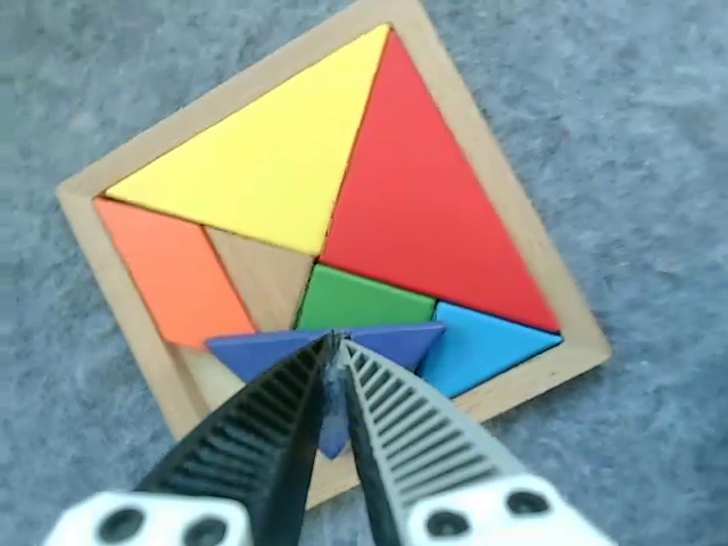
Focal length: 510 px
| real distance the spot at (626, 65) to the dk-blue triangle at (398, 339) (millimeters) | 99 |
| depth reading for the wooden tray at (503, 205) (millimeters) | 139 |
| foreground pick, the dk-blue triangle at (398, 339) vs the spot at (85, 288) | dk-blue triangle at (398, 339) |
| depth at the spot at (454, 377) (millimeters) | 139 |
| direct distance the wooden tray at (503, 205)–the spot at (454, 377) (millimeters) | 48 |
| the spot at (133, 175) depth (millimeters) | 153 |
